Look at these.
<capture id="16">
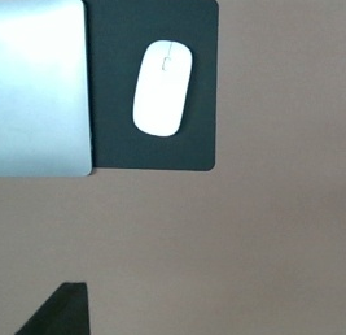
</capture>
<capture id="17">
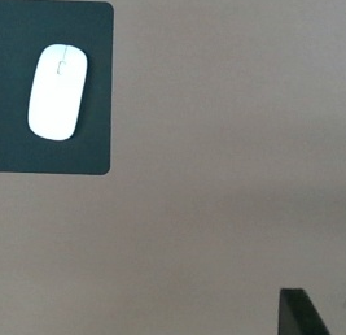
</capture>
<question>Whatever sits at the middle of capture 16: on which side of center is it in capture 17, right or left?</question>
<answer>left</answer>
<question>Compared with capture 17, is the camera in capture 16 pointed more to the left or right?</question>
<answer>left</answer>
